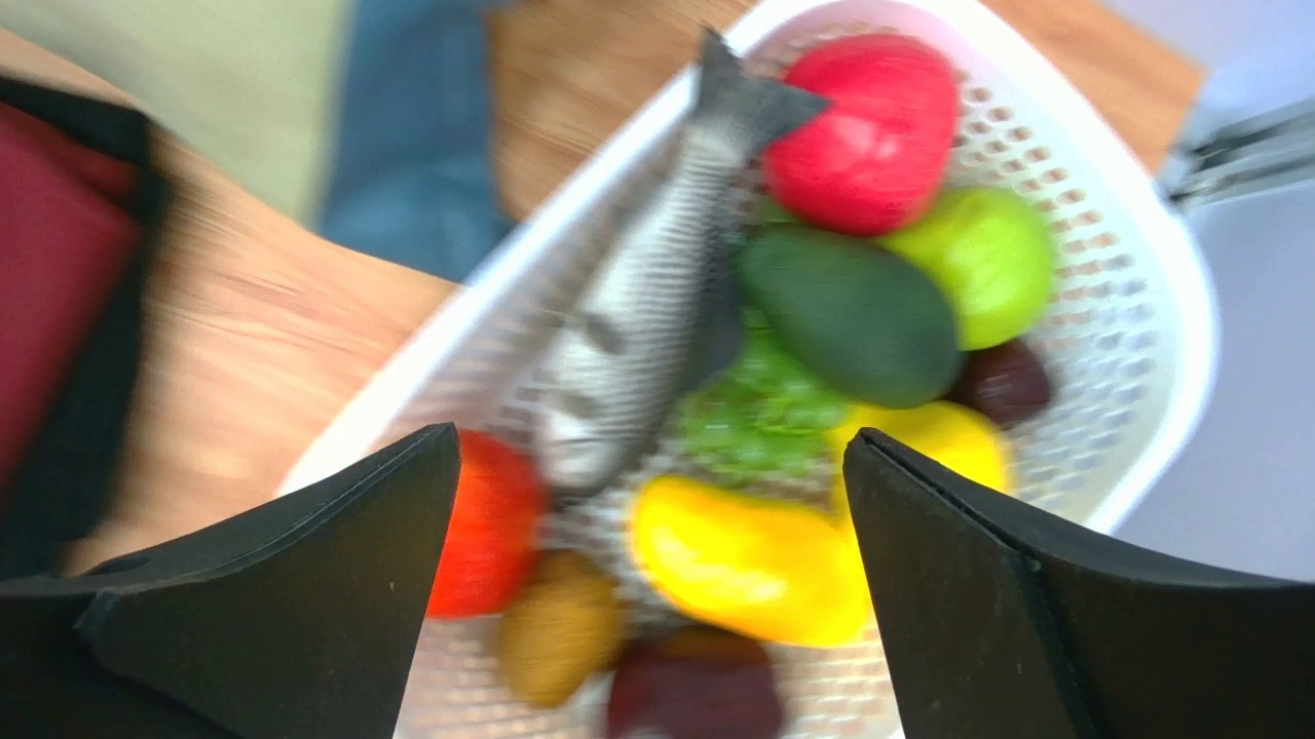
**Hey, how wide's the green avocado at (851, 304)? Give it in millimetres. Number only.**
52

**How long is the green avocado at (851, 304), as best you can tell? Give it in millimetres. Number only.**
95

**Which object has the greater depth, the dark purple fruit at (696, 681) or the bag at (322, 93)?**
dark purple fruit

